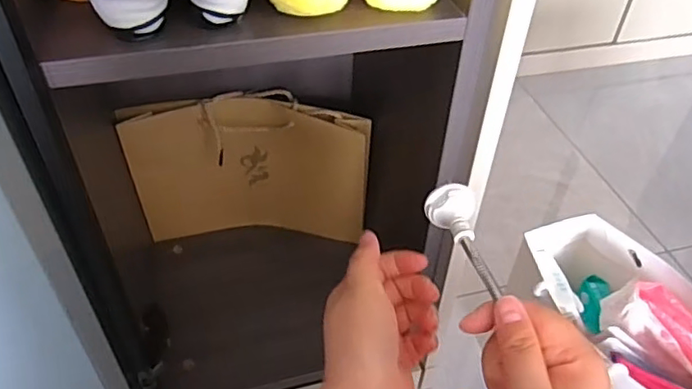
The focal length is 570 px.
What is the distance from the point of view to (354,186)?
2.445 ft

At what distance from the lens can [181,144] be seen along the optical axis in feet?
2.391

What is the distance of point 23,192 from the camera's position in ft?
1.259

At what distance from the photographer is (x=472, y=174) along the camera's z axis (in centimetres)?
49.7

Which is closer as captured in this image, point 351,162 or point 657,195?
point 351,162

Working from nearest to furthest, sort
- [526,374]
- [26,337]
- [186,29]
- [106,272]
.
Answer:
[526,374], [186,29], [106,272], [26,337]

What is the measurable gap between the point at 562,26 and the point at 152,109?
42.72 inches

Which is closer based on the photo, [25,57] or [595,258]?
[25,57]

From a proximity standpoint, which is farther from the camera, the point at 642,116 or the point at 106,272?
the point at 642,116

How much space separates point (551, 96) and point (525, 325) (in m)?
1.129

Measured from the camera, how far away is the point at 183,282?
84.5cm

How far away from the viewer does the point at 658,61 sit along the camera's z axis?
1563mm

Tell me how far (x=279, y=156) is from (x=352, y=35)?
365mm

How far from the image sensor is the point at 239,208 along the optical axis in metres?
0.834

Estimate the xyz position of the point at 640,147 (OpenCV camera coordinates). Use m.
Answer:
(0.616, -0.099, 1.196)

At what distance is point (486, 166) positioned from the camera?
49.5 centimetres

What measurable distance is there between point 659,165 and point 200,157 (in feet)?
3.024

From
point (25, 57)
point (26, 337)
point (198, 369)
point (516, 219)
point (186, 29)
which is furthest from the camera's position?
point (516, 219)

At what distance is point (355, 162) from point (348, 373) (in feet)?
1.352

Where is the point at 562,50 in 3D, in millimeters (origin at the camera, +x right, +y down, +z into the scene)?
(535, -355, 1411)

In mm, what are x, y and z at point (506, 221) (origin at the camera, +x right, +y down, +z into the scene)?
(285, 49, 1016)

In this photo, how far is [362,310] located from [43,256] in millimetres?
244

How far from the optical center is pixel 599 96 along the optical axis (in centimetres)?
135.5
